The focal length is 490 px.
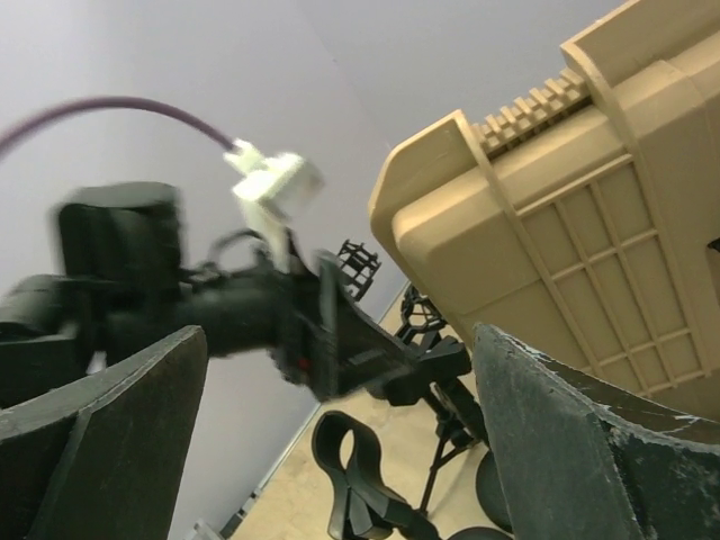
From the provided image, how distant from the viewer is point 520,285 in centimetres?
25.3

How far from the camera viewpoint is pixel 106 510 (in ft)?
0.273

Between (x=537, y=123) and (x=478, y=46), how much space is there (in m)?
0.577

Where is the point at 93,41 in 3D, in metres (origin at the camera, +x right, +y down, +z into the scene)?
(-0.370, -0.319, 0.663)

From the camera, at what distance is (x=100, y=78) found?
669 mm

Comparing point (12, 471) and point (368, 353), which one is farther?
point (368, 353)

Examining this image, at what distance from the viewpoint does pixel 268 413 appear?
0.833 meters

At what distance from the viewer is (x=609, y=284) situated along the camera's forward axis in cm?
25.6

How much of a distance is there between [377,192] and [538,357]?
0.508ft

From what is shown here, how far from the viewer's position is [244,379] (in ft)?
2.644

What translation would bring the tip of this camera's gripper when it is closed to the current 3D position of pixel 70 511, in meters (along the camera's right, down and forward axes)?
(-0.036, 0.009, -0.076)

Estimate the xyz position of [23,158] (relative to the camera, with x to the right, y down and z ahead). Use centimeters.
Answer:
(-43.9, -14.6, 61.5)

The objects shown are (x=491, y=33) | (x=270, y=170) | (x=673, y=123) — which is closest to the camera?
(x=673, y=123)

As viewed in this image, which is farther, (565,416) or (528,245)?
(528,245)

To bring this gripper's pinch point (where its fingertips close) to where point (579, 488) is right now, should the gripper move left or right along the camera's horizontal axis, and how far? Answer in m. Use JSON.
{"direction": "right", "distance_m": 0.047}

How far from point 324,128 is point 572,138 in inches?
29.00

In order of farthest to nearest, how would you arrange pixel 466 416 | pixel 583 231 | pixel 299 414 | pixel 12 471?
pixel 299 414
pixel 466 416
pixel 583 231
pixel 12 471

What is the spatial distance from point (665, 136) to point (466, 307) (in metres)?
0.117

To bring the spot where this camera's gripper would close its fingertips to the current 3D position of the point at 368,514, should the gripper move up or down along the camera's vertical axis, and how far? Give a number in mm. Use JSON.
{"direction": "down", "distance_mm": 144}

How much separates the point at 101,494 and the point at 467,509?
54.1 cm

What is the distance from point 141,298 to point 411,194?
0.561 ft

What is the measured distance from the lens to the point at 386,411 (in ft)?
2.393

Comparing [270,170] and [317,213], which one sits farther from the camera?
[317,213]

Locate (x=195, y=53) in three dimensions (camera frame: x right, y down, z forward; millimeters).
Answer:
(-257, -338, 752)

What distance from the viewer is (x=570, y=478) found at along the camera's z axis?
0.297 feet

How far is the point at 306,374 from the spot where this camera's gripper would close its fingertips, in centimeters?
18.9

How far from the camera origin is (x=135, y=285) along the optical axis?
28.0 cm
